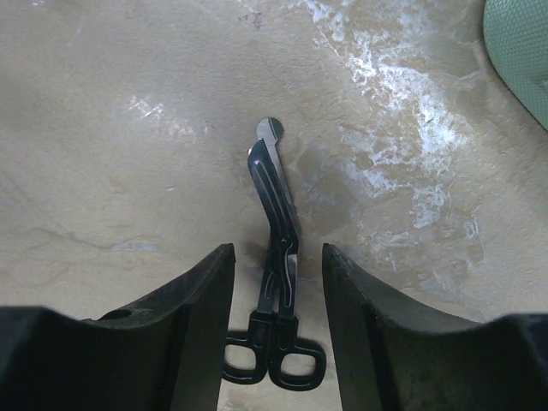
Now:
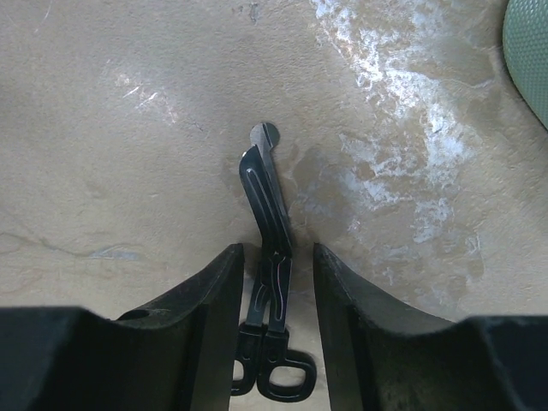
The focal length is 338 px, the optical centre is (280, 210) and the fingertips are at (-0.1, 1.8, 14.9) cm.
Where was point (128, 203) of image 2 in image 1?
[147, 197]
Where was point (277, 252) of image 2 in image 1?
[285, 239]
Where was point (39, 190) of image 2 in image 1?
[68, 187]
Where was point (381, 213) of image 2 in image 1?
[381, 200]
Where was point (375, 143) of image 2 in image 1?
[372, 134]
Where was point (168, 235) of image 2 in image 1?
[183, 226]
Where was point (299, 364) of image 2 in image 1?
[309, 351]
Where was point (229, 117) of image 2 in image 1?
[238, 114]
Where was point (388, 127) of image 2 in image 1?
[383, 118]
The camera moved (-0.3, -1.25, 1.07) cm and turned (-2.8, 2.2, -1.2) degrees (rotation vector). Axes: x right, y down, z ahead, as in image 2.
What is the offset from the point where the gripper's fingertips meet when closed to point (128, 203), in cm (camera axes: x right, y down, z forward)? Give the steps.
Same point in image 1: (147, 197)
Lens distortion: small
Without the rotation = (147, 197) rotated by (2.8, -2.2, 1.2) degrees = (132, 177)
Parallax in y = 177 - 203 = -26 px
Pixels from centre = 177 - 210 = -33 px
Depth = (focal length * move down - pixels from centre * move ahead) / parallax = (338 * (-1.25) - (-33) * 1.07) / (-26) = (-422.5 - (-35.31)) / (-26) = -387.19 / (-26) = 14.9 cm
Right of the camera = (x - centre x) * depth / focal length = (128 - 280) * 14.9 / 338 = -6.7 cm
Down from the camera = (y - centre y) * depth / focal length = (203 - 210) * 14.9 / 338 = -0.3 cm
From the fingertips = (right, down, depth) - fingertips = (-6.7, -0.3, 14.9) - (-0.1, 1.8, 14.9) = (-6.6, -2.1, 0.0) cm
Between the fingers? no
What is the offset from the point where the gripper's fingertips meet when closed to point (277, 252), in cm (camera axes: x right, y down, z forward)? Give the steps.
Same point in image 1: (285, 239)
Lens distortion: small
Without the rotation = (285, 239) rotated by (2.8, -2.2, 1.2) degrees = (272, 222)
Parallax in y = 222 - 252 = -30 px
Pixels from centre = 222 - 210 = 12 px
Depth = (focal length * move down - pixels from centre * move ahead) / parallax = (338 * (-1.25) - 12 * 1.07) / (-30) = (-422.5 - 12.84) / (-30) = -435.34 / (-30) = 14.5 cm
Right of the camera = (x - centre x) * depth / focal length = (277 - 280) * 14.5 / 338 = -0.1 cm
Down from the camera = (y - centre y) * depth / focal length = (252 - 210) * 14.5 / 338 = 1.8 cm
From the fingertips = (right, down, depth) - fingertips = (-0.1, 1.8, 14.5) - (-0.1, 1.8, 14.9) = (0.0, 0.0, -0.4) cm
Between the fingers? yes
